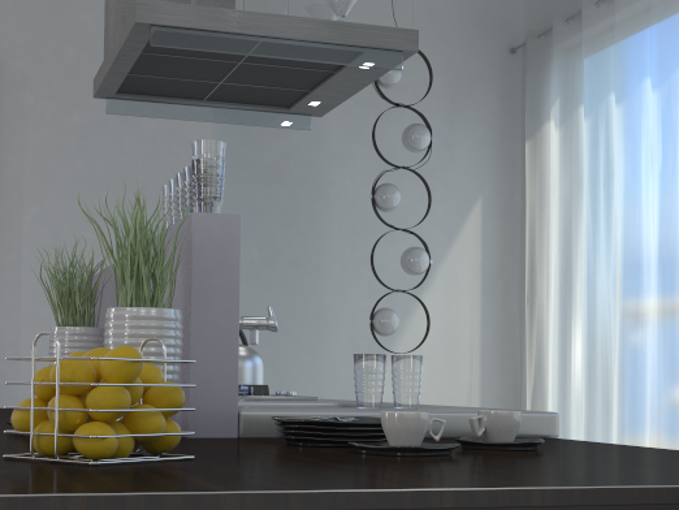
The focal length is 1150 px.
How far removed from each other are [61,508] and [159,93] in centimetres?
339

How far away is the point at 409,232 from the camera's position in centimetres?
639

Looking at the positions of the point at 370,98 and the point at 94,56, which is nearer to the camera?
the point at 94,56

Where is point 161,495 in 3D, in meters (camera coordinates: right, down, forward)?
(-0.18, 0.24, 1.13)

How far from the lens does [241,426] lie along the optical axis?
89.7 inches

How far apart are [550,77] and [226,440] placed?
5.26 metres

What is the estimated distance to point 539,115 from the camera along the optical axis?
7075 mm

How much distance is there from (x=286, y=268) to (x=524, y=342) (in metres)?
1.53

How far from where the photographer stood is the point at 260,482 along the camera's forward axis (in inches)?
50.0

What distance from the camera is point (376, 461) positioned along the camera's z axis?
1.65 m

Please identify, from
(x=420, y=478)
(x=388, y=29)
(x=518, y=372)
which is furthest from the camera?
(x=518, y=372)

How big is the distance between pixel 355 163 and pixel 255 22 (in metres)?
3.45

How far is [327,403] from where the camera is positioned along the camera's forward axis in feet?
11.1

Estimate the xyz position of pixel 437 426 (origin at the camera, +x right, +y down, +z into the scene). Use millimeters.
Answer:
(206, 360, 2416)

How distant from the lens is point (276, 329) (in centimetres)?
298

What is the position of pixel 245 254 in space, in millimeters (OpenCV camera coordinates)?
(-552, -2, 6735)

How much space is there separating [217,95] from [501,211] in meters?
3.30

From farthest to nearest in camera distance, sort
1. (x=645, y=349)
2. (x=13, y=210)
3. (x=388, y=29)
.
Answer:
(x=645, y=349) → (x=13, y=210) → (x=388, y=29)

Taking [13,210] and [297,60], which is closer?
[297,60]

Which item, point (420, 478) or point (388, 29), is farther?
point (388, 29)

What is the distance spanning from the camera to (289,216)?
6849 millimetres

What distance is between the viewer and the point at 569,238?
6.66 meters

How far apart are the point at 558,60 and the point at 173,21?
3.78 m
